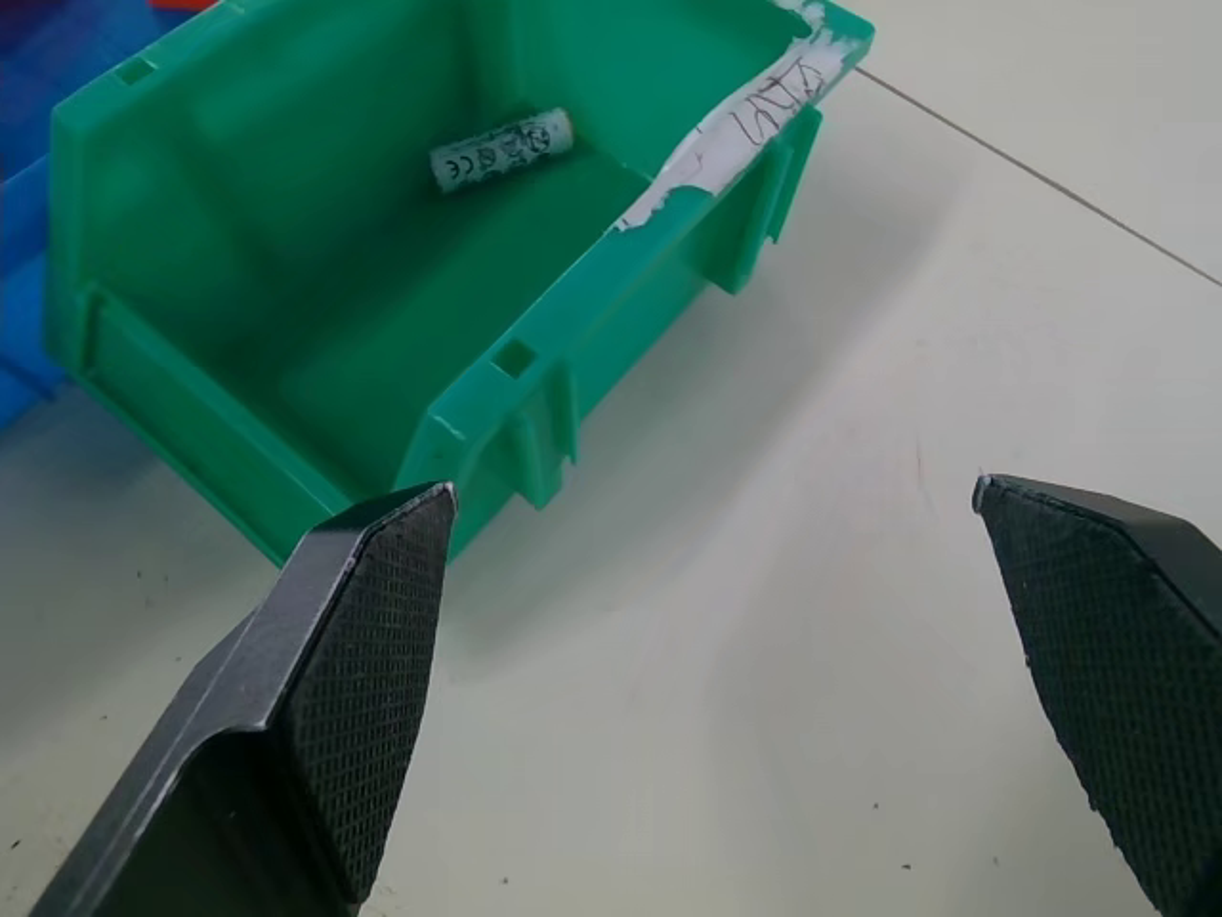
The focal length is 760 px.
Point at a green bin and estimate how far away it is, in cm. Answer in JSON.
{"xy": [478, 381], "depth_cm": 15.4}
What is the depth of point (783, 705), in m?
0.19
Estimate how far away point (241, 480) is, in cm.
17.6
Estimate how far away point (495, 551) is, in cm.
20.2
